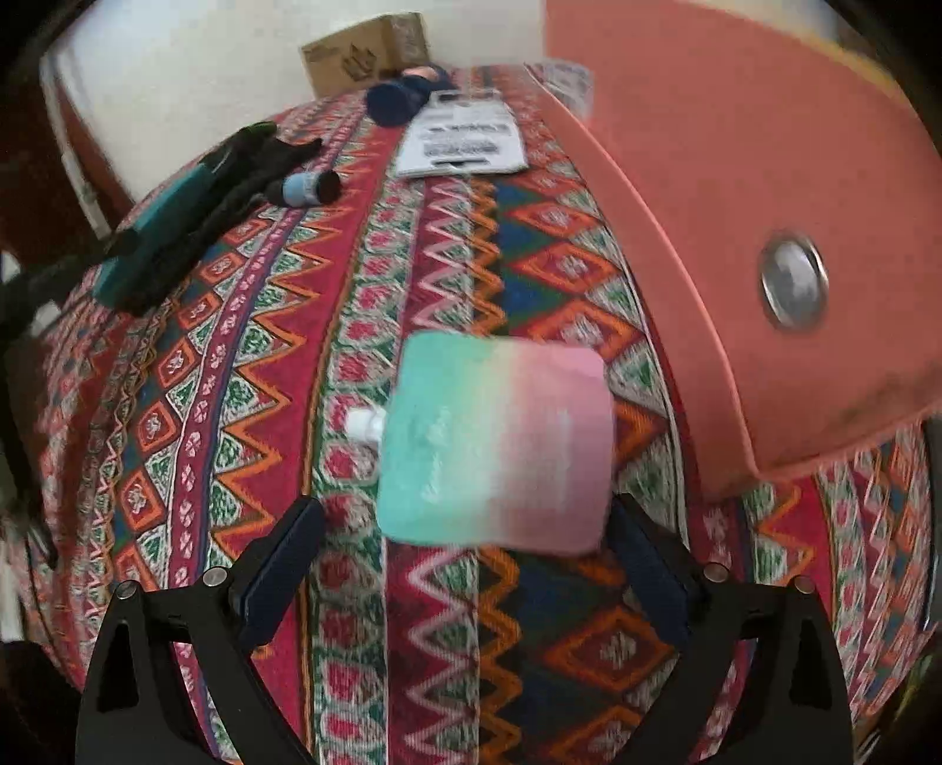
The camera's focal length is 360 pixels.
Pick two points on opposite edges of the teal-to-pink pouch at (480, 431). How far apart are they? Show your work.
True size ≈ 7.3 cm
Edge pixels: (473, 547), (487, 336)
Size in the image = √((487 - 473)² + (547 - 336)²) = 211 px
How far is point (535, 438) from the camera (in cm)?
10.9
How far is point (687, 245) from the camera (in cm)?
10.3
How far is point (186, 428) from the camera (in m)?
0.144
